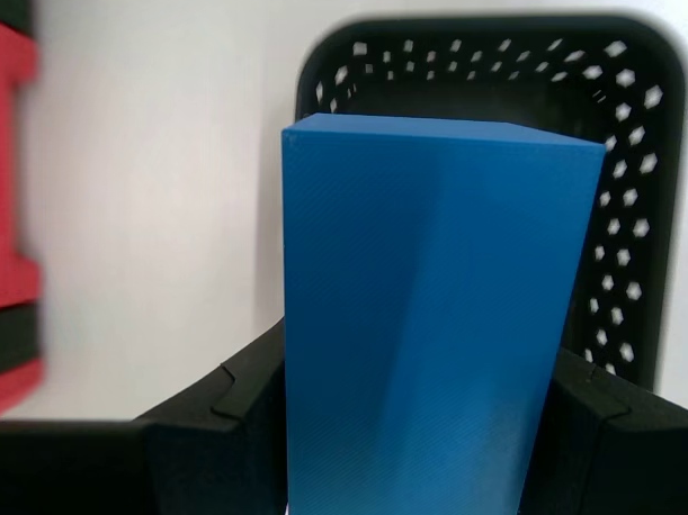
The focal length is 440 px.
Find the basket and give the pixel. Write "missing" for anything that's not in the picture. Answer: (623,129)
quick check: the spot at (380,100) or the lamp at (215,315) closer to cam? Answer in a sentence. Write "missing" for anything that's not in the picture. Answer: missing
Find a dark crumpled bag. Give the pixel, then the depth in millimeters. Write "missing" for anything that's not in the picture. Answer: missing
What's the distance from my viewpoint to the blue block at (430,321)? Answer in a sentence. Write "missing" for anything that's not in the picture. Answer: I'd estimate 64 millimeters.
